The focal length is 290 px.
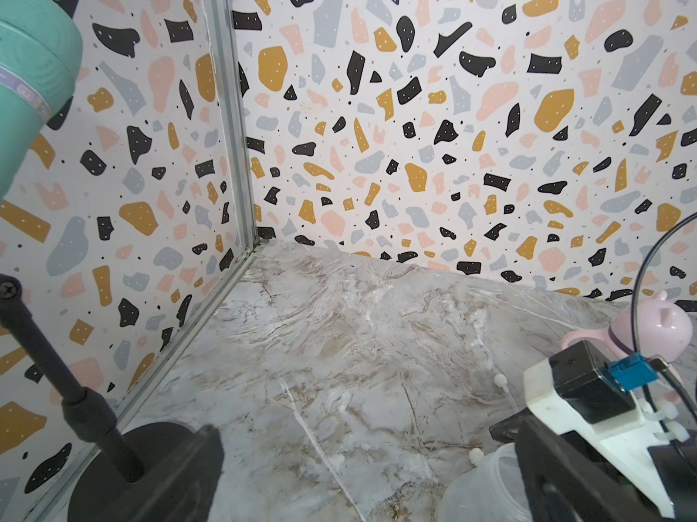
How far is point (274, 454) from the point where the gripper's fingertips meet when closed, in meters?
0.306

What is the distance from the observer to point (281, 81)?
0.548 meters

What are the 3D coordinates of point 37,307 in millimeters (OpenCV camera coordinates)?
(-329, 47, 327)

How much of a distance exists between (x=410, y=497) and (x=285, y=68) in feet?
2.074

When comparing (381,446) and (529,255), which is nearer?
(381,446)

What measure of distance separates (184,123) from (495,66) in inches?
20.53

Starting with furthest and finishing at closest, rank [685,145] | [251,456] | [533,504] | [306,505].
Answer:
1. [685,145]
2. [251,456]
3. [306,505]
4. [533,504]

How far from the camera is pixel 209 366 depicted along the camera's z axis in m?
0.425

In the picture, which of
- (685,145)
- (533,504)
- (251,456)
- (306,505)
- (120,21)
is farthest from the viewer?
(685,145)

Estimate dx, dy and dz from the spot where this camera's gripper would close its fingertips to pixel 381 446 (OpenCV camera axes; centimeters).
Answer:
(3.6, 16.1, 25.8)

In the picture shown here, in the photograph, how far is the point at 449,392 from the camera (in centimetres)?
41.5

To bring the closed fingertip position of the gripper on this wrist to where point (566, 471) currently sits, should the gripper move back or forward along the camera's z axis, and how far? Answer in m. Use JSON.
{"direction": "back", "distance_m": 0.028}

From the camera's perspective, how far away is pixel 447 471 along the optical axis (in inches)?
13.09

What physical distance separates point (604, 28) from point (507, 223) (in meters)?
0.310

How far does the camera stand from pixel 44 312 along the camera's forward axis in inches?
13.13

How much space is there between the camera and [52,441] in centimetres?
35.2

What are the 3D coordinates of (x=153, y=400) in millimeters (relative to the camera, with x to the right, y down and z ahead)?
(-248, 167, 381)

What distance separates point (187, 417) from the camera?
36.7cm

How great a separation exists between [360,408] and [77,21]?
20.77 inches

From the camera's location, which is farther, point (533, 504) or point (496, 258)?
point (496, 258)

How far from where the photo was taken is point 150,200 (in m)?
0.465

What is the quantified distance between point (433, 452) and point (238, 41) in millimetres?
674

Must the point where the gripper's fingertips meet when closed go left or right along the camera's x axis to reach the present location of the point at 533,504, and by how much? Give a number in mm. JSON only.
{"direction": "right", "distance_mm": 49}

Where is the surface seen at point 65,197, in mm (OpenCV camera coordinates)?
(-314, -66, 346)

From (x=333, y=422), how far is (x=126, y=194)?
0.402 meters

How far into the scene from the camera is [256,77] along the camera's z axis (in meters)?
0.553

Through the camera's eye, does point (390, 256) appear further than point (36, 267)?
Yes
